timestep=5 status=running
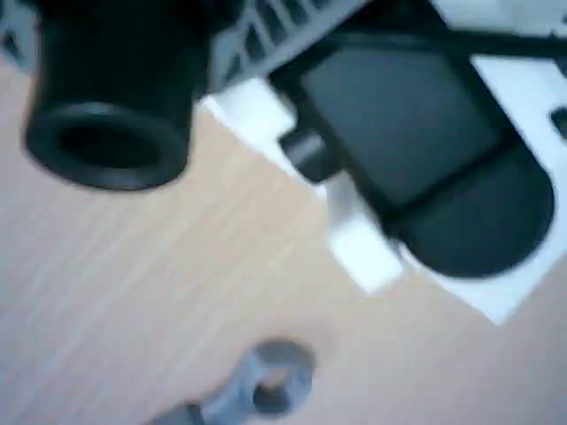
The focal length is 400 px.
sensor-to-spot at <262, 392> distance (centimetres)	26
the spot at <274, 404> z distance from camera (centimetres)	25
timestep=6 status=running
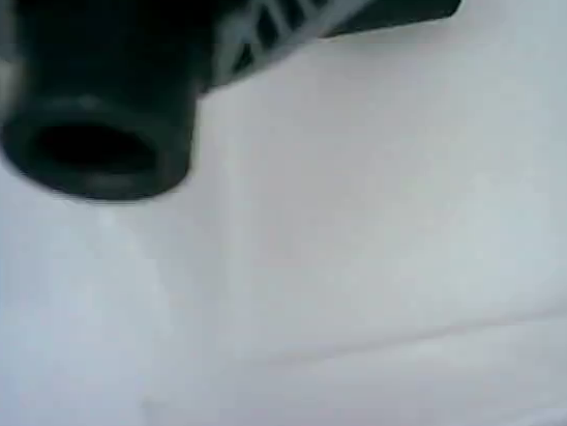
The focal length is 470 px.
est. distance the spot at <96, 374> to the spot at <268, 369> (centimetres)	10
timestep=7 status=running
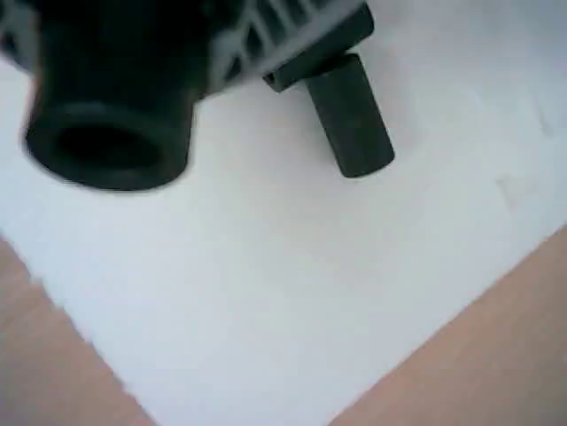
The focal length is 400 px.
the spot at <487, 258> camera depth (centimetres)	23
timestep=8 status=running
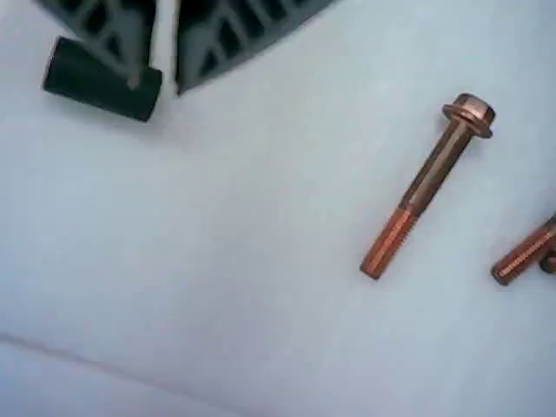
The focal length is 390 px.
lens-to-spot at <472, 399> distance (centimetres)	24
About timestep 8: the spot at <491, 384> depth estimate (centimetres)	24
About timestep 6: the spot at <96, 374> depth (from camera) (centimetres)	27
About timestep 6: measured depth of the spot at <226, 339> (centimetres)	25
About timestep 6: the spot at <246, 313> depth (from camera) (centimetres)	25
